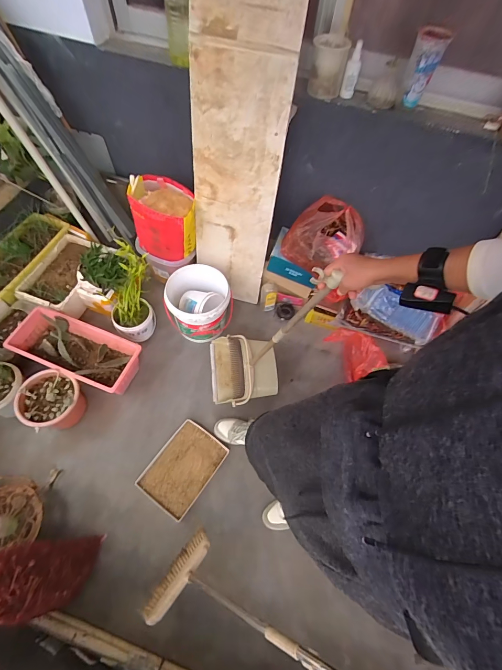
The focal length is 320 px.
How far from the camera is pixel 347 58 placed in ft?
3.00

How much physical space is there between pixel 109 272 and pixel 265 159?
74.7 centimetres

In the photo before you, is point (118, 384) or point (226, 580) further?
point (118, 384)

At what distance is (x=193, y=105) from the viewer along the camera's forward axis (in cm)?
100.3

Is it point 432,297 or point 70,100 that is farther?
point 70,100

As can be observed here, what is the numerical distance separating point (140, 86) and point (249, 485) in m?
1.46

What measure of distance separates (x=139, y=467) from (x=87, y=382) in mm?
361

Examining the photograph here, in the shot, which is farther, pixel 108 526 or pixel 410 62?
pixel 108 526

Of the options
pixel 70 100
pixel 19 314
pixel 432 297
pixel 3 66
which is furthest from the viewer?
pixel 19 314

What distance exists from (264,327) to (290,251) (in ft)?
1.25

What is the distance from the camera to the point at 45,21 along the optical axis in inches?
39.53

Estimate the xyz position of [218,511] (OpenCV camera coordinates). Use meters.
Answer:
(-0.115, 0.617, 1.123)

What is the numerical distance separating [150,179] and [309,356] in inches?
38.92

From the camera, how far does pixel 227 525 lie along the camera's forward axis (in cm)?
110.1

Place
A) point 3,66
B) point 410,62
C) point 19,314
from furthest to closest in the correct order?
point 19,314, point 3,66, point 410,62

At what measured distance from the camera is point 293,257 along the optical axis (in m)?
1.27

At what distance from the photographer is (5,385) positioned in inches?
46.34

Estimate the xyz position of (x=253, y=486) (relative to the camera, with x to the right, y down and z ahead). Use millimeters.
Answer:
(9, 552, 1172)

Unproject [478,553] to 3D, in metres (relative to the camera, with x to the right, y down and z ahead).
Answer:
(0.140, 0.134, 0.197)

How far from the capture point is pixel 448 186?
101.6cm

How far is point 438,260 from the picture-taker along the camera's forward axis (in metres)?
0.47

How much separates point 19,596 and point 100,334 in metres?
0.81

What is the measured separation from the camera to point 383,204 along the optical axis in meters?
1.14
